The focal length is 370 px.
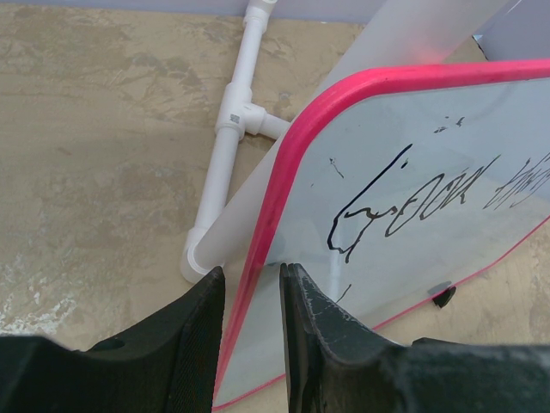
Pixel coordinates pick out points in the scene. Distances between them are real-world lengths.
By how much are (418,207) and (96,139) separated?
0.324 m

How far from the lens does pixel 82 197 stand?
344 millimetres

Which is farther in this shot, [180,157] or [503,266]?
[503,266]

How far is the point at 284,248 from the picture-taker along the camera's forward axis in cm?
13.9

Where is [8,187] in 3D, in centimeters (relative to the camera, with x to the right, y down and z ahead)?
(-23.5, -1.7, 32.3)

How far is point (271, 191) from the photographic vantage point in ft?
0.367

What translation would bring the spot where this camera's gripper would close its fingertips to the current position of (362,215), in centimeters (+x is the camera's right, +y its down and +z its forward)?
(4.3, -2.2, 0.4)

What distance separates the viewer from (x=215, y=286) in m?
0.116

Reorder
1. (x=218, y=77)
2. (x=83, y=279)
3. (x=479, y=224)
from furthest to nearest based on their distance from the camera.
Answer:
(x=218, y=77) → (x=83, y=279) → (x=479, y=224)

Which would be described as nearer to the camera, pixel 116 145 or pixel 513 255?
pixel 116 145

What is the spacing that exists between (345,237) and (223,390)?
0.166 meters

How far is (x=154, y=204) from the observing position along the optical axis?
1.205 ft

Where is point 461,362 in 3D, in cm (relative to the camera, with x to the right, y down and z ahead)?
(1.7, 1.4, 3.4)

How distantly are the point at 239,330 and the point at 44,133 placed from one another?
0.298 meters

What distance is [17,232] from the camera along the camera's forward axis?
31.1 cm

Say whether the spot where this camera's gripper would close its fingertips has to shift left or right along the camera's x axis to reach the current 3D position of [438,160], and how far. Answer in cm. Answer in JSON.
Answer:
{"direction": "right", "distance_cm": 7.2}

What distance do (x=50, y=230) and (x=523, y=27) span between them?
93.5 centimetres

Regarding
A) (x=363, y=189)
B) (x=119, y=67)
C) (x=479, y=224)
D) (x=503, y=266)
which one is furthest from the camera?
(x=503, y=266)

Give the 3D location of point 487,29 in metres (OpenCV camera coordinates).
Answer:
(0.487, -0.404, 0.835)

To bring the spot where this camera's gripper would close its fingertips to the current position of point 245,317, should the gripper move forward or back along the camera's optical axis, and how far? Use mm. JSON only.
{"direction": "forward", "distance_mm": 24}

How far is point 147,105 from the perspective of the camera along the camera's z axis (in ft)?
1.349

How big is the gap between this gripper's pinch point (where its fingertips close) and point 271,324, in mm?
64

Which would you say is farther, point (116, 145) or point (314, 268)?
point (116, 145)

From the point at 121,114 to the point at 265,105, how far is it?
0.176 m

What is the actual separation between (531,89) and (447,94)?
48 mm

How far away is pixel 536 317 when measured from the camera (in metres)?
0.516

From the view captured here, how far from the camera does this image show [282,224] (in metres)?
0.126
